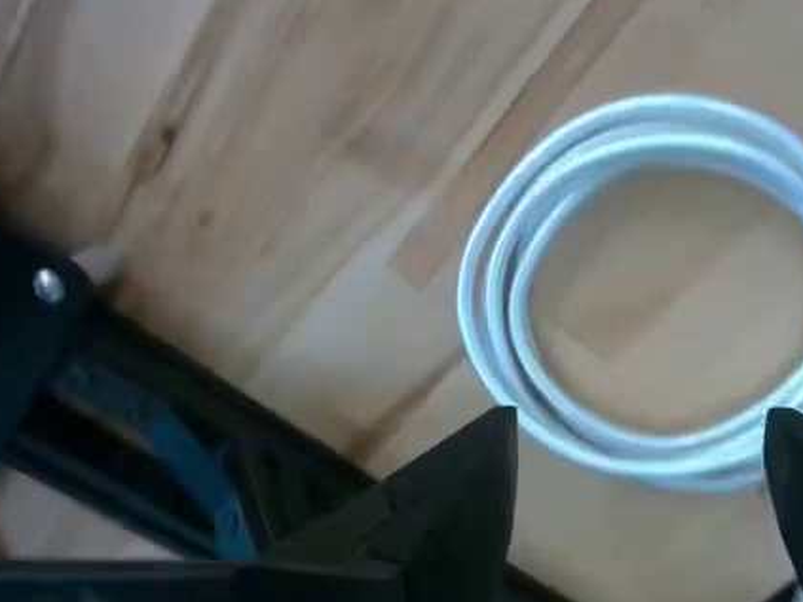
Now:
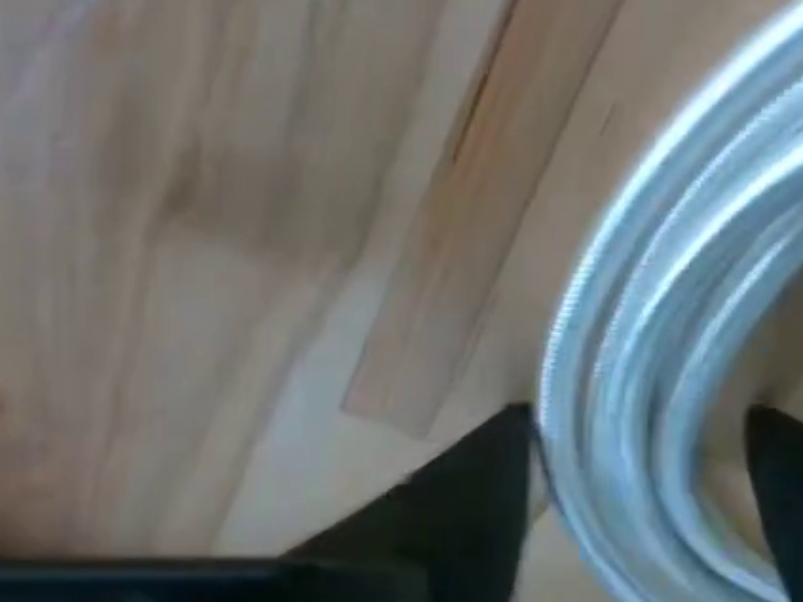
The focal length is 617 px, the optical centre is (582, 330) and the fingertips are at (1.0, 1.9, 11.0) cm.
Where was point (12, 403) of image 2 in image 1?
[215, 224]
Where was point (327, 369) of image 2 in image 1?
[386, 242]
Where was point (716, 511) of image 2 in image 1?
[542, 360]
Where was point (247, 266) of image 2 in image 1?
[369, 183]
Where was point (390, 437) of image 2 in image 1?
[404, 287]
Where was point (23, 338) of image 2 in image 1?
[244, 191]
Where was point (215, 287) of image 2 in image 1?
[350, 188]
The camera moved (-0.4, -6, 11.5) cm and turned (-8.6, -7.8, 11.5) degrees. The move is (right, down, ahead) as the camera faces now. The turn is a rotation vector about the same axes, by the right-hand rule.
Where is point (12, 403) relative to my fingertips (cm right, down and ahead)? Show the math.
Same point in image 1: (215, 224)
Lens distortion: small
Without the rotation = (215, 224) rotated by (8.6, 7.8, -11.5) degrees = (290, 202)
Parallax in x = 290 - 12 = 278 px
Pixels from centre = 290 - 582 = -292 px
Depth = (focal length · move right - pixels from centre · move ahead) / parallax = (617 · (-0.4) - (-292) · 11.5) / 278 = (-246.8 - (-3358)) / 278 = 3111.2 / 278 = 11.2 cm
Right of the camera ≈ -10.5 cm
Down from the camera ≈ 1.4 cm
From the fingertips = (right, down, depth) - fingertips = (-10.5, 1.4, 11.2) - (1.0, 1.9, 11.0) = (-11.5, -0.5, 0.2) cm
Between the fingers? no
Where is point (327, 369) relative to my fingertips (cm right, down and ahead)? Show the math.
Same point in image 1: (386, 242)
Lens distortion: small
Without the rotation = (386, 242) rotated by (8.6, 7.8, -11.5) degrees = (448, 183)
Parallax in y = 183 - 369 = -186 px
Pixels from centre = 183 - 330 = -147 px
Depth = (focal length · move down - pixels from centre · move ahead) / parallax = (617 · (-6) - (-147) · 11.5) / (-186) = (-3702 - (-1690.5)) / (-186) = -2011.5 / (-186) = 10.8 cm
Right of the camera = (x - centre x) · depth / focal length = (327 - 582) · 10.8 / 617 = -4.5 cm
Down from the camera = (y - centre y) · depth / focal length = (369 - 330) · 10.8 / 617 = 0.7 cm
From the fingertips = (right, down, depth) - fingertips = (-4.5, 0.7, 10.8) - (1.0, 1.9, 11.0) = (-5.5, -1.2, -0.2) cm
Between the fingers? no
